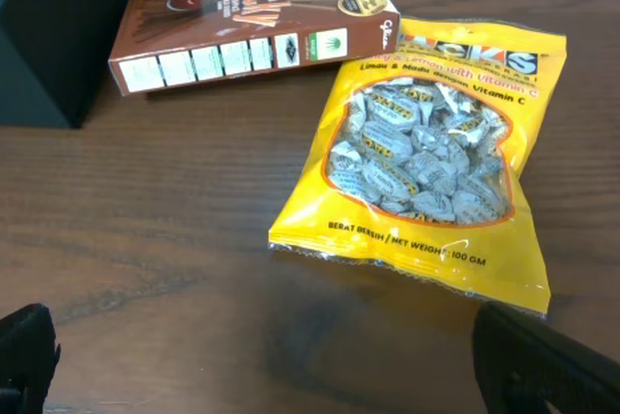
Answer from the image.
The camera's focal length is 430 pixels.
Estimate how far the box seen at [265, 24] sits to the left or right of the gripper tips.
right 3 mm
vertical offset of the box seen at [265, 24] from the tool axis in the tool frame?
up 51 mm
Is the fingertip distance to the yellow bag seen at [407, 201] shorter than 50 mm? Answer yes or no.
no
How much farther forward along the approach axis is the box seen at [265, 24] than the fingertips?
roughly 159 mm
